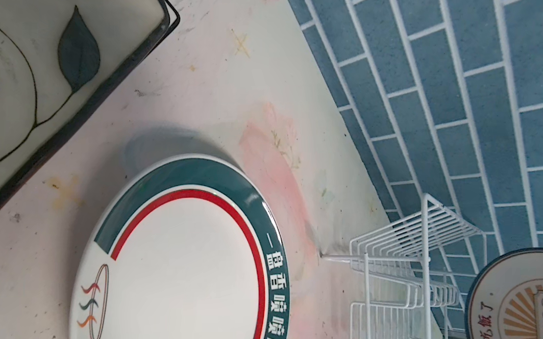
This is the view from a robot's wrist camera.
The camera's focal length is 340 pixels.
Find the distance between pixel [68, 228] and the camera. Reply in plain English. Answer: Around 17.8 cm.
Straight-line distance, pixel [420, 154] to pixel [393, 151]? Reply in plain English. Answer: I get 3.5 cm.
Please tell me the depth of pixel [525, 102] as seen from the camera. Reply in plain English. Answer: Around 46.1 cm.
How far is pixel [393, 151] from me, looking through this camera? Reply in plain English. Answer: The camera is 56.2 cm from pixel [393, 151].
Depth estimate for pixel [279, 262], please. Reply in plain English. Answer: Approximately 30.9 cm.
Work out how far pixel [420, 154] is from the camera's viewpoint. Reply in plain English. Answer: About 54.9 cm from the camera.
